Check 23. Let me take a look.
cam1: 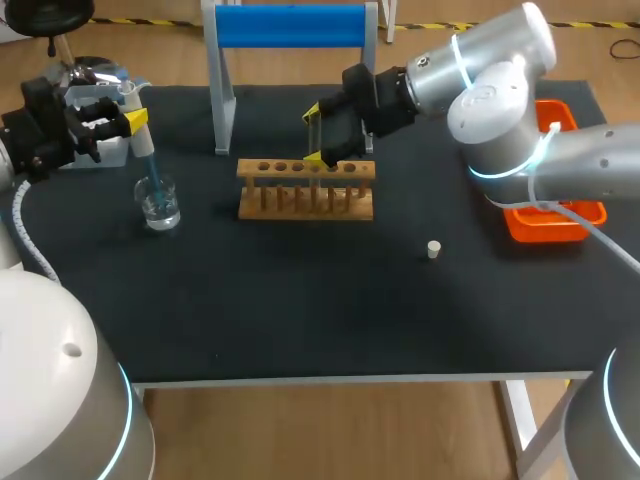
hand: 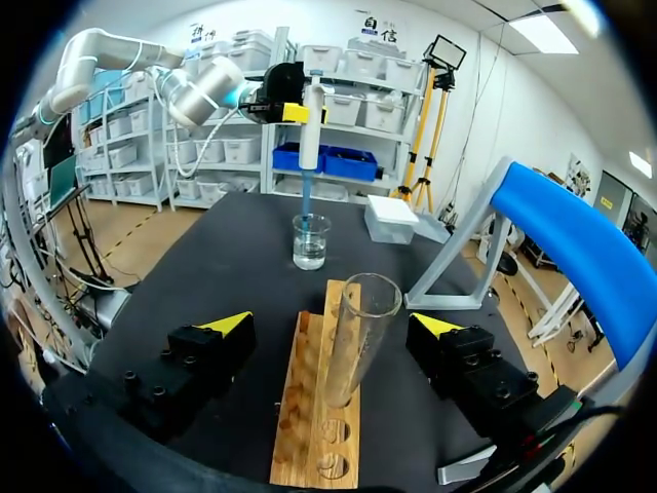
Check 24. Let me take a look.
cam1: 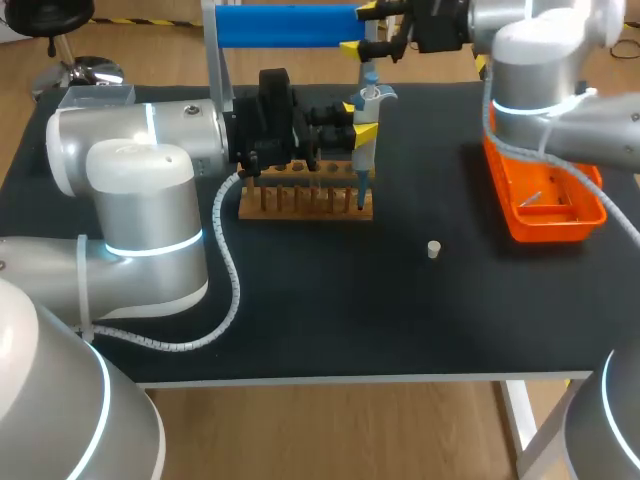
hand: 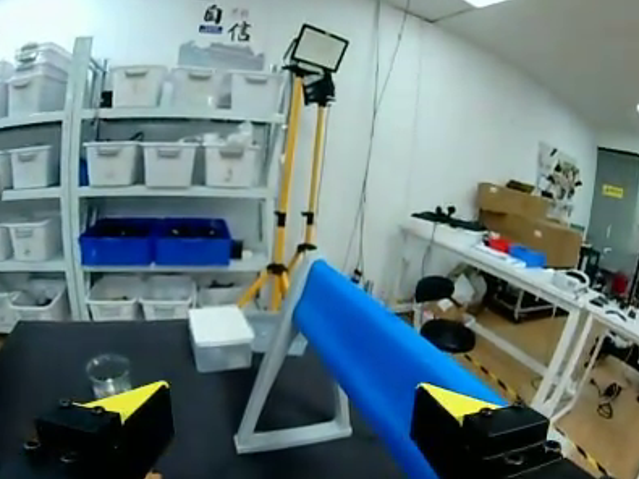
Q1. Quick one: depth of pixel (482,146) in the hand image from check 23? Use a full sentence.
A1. From the lens, pixel (482,146) in the hand image from check 23 is about 194.2 centimetres away.

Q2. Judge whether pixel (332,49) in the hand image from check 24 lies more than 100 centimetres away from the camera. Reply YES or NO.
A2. YES

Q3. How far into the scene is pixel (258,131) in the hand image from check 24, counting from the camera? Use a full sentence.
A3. Relative to the camera, pixel (258,131) in the hand image from check 24 sits at a depth of 213.6 centimetres.

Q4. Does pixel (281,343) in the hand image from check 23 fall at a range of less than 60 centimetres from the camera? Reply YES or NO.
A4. YES

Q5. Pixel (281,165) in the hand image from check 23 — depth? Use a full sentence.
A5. Pixel (281,165) in the hand image from check 23 has a depth from the camera of 166.2 centimetres.

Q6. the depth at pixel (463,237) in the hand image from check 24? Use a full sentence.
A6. The distance from the camera to pixel (463,237) in the hand image from check 24 comes out to 208.9 centimetres.

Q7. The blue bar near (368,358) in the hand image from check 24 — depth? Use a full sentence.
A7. The depth at the blue bar near (368,358) in the hand image from check 24 is 22.5 centimetres.

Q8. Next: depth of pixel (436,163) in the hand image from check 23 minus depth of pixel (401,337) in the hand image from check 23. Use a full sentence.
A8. The depth gap between pixel (401,337) in the hand image from check 23 and the farther pixel (436,163) in the hand image from check 23 is 182.0 centimetres.

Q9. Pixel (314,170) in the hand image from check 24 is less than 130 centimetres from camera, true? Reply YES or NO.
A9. NO

